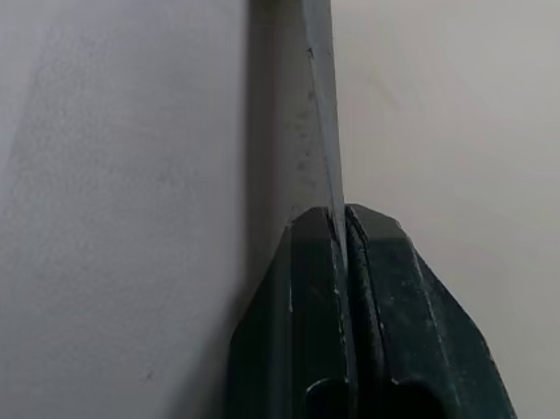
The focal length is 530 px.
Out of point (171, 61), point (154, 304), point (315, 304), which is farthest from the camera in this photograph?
point (171, 61)

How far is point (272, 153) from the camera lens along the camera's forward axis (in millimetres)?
116

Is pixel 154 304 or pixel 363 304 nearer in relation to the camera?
pixel 363 304

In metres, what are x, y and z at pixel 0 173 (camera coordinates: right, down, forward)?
(-0.049, -0.006, 0.092)

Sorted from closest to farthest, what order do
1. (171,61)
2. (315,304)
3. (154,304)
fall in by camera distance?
(315,304), (154,304), (171,61)

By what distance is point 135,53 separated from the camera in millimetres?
115

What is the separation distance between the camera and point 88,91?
4.19 inches

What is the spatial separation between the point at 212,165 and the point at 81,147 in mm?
26

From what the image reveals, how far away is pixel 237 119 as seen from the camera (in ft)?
0.383

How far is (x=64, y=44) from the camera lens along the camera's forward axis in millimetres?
110

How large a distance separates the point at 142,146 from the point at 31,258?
31 mm

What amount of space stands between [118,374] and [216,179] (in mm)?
42

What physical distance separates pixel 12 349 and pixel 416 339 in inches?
2.32

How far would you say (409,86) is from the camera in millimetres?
127

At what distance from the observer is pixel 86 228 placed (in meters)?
0.091

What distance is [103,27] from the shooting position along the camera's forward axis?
0.379 feet

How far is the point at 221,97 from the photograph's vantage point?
118 mm

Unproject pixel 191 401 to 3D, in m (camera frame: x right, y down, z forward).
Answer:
(-0.014, 0.031, 0.087)

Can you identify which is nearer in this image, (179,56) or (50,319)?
(50,319)

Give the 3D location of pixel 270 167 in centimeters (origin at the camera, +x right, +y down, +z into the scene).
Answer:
(-0.2, -0.9, 11.4)

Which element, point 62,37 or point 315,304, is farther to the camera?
point 62,37

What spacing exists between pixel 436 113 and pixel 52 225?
0.087 m
